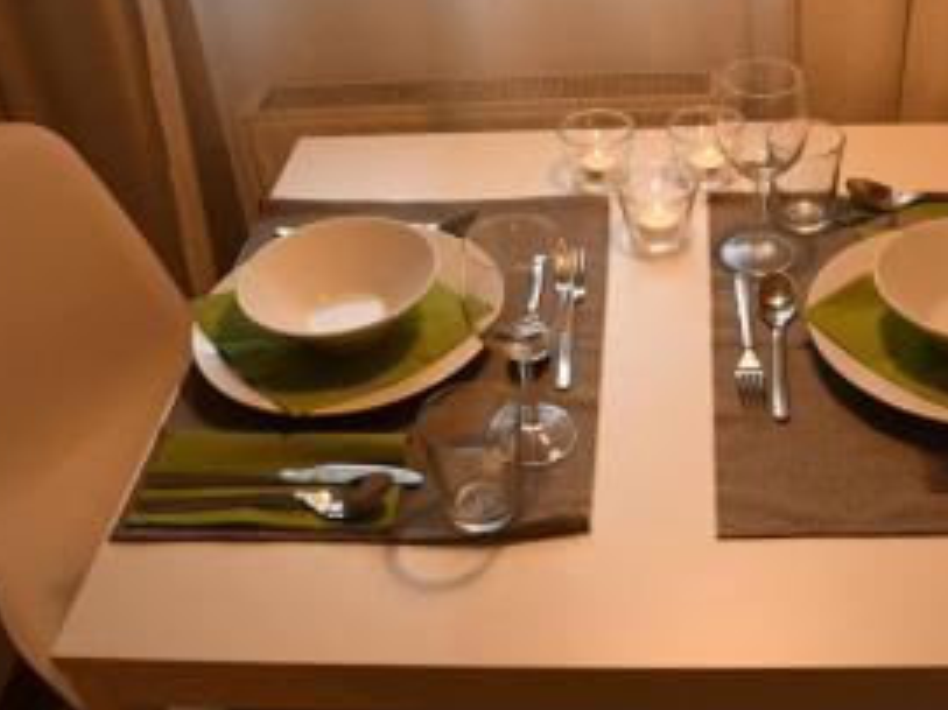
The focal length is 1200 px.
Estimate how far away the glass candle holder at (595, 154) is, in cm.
147.1
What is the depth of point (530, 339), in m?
1.215
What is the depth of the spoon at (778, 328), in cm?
121.3
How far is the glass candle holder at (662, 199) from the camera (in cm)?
134.7
